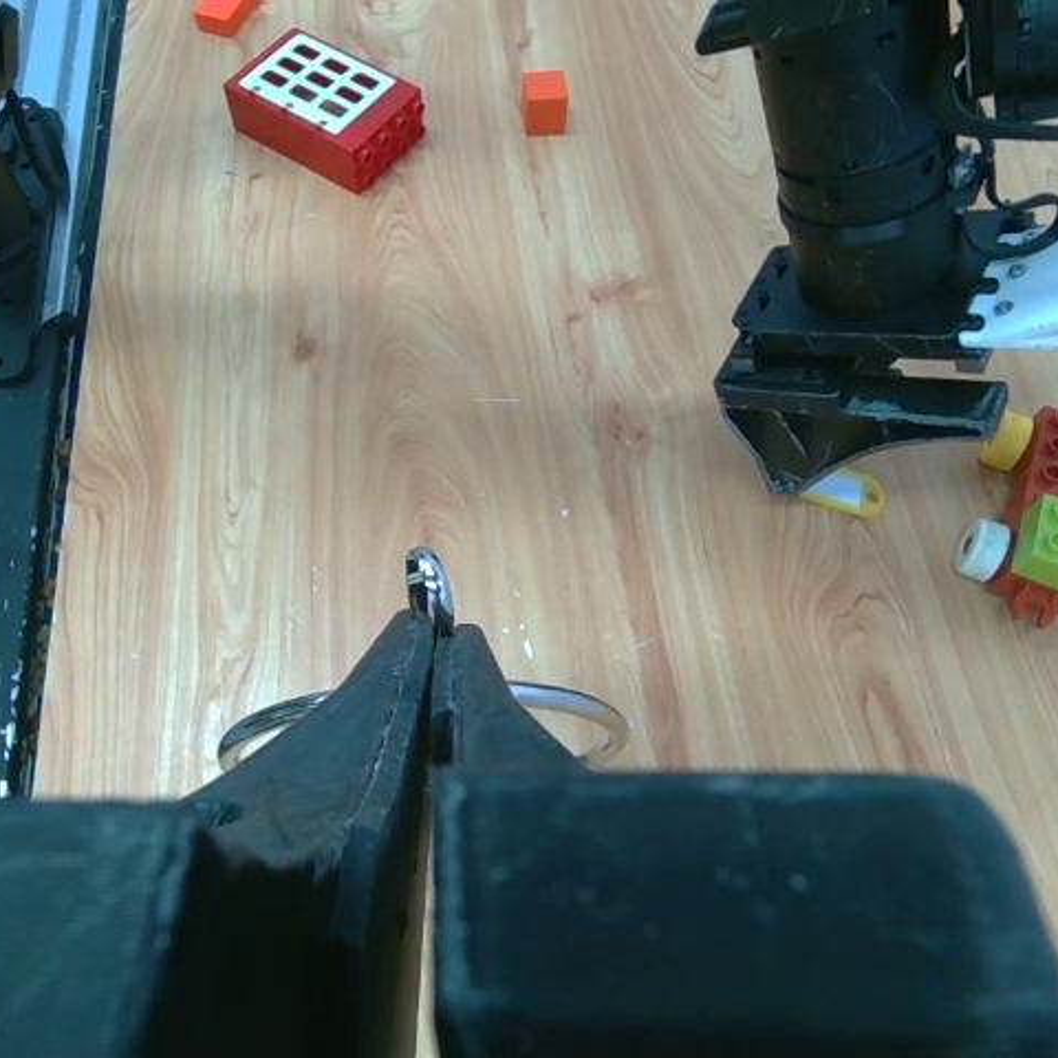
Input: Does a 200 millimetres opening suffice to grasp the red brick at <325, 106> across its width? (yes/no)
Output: yes
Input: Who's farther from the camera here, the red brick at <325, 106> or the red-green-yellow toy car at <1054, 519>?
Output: the red brick
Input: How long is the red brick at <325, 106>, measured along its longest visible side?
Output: ~104 millimetres
